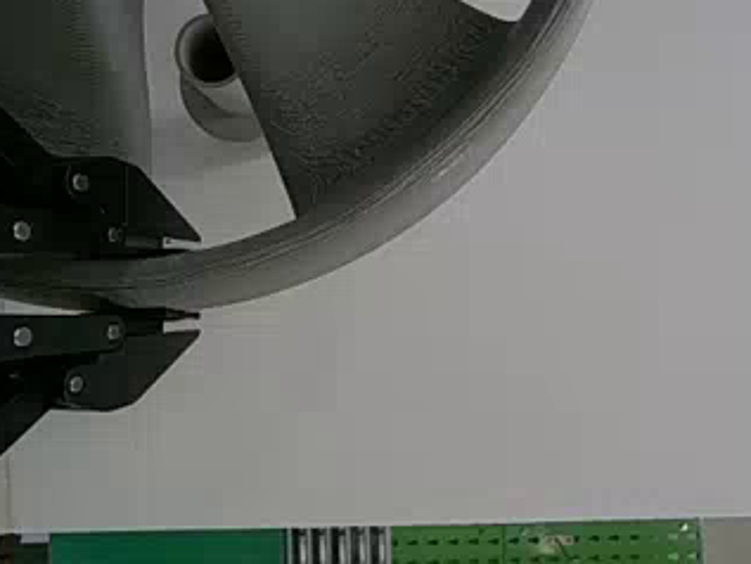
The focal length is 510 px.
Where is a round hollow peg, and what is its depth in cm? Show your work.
Location: (219, 95)
Endpoints: (183, 28), (233, 140)
Apparent size = √((233 - 183)² + (140 - 28)²) = 123 px
Real size ≈ 6.2 cm
Depth = focal length × real size / apparent size = 510 × 6.2 / 123 = 25.7 cm
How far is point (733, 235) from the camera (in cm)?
36.9
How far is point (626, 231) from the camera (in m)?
0.37
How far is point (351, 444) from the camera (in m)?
0.37
